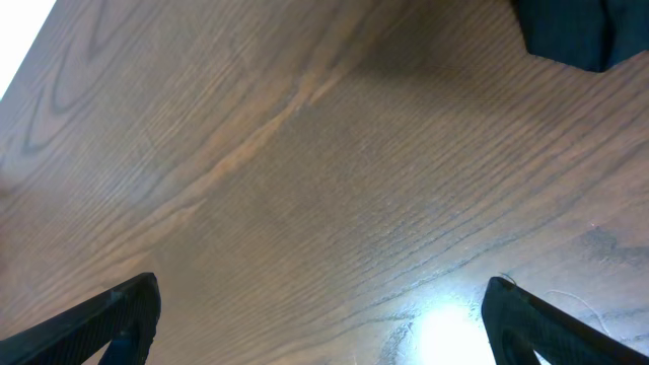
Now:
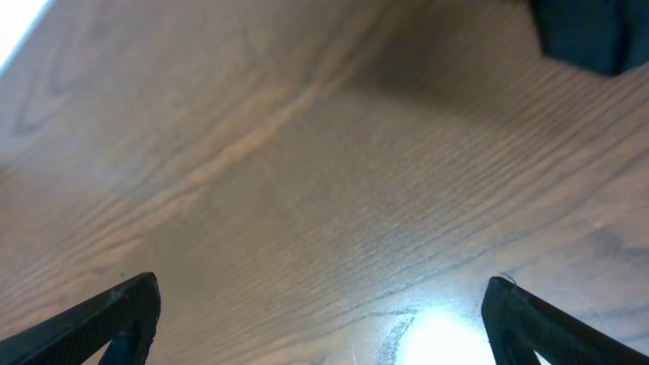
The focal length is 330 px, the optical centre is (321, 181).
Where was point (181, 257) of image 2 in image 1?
[184, 268]
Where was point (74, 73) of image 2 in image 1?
[73, 93]
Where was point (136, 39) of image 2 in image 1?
[128, 56]
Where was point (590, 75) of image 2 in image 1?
[578, 70]
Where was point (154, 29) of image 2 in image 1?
[144, 46]
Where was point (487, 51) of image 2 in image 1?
[471, 50]
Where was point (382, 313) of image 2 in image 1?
[381, 319]
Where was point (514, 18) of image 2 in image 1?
[497, 15]
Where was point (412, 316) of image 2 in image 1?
[410, 322]
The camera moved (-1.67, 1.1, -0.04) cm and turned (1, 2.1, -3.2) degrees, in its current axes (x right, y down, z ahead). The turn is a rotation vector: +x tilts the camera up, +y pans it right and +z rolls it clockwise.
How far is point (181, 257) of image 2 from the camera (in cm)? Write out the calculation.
In image 1: (184, 268)
Lens distortion: small
Without the rotation = (184, 268) rotated by (-1, -2.1, 3.2) degrees = (164, 267)
Shift in x = 164 - 181 = -17 px
Pixels from centre = 164 - 321 = -157 px
Depth = (focal length · move right - pixels from centre · move ahead) / shift = (330 · (-1.67) - (-157) · (-0.04)) / (-17) = (-551.1 - 6.28) / (-17) = -557.38 / (-17) = 32.8 cm
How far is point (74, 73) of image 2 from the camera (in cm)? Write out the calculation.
In image 1: (73, 93)
Lens distortion: small
Without the rotation = (73, 93) rotated by (-1, -2.1, 3.2) degrees = (60, 82)
Shift in x = 60 - 74 = -14 px
Pixels from centre = 60 - 321 = -261 px
Depth = (focal length · move right - pixels from centre · move ahead) / shift = (330 · (-1.67) - (-261) · (-0.04)) / (-14) = (-551.1 - 10.44) / (-14) = -561.54 / (-14) = 40.1 cm
